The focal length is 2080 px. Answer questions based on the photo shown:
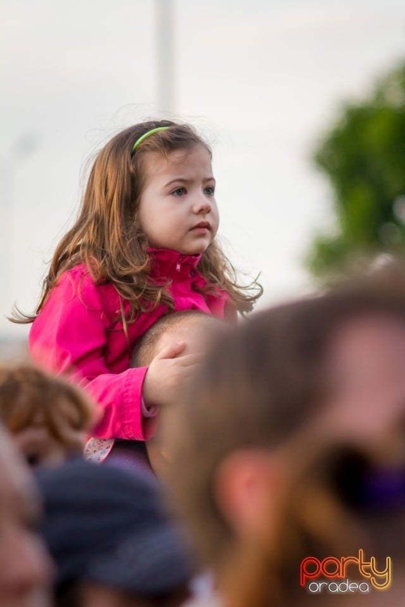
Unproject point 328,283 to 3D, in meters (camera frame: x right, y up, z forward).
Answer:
(0.13, 0.02, 2.13)

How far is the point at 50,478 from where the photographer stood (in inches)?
127

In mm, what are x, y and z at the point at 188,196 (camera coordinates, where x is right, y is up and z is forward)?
(-49, 371, 7187)

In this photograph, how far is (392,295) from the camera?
2.02 meters

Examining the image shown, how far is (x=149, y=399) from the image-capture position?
21.1 feet

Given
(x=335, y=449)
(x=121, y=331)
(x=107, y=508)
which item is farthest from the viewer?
(x=121, y=331)

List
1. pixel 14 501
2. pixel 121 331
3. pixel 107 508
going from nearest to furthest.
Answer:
pixel 14 501, pixel 107 508, pixel 121 331

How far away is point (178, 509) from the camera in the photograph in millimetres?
2162

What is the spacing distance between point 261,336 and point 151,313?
495cm

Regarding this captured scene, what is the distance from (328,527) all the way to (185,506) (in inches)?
10.8

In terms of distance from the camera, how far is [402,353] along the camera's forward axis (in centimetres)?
196

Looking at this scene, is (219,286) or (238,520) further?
(219,286)

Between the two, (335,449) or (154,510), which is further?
(154,510)

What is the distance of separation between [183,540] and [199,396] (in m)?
0.77

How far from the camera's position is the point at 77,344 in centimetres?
667

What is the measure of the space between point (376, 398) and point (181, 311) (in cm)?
500

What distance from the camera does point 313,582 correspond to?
2.12 m

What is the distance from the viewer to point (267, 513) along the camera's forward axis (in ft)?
6.22

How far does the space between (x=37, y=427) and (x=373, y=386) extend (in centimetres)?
234

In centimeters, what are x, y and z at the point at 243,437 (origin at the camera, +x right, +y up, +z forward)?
(4, -12, 190)

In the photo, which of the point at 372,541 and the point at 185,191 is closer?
the point at 372,541

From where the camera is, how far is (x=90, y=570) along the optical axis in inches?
120

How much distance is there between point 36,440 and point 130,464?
221cm
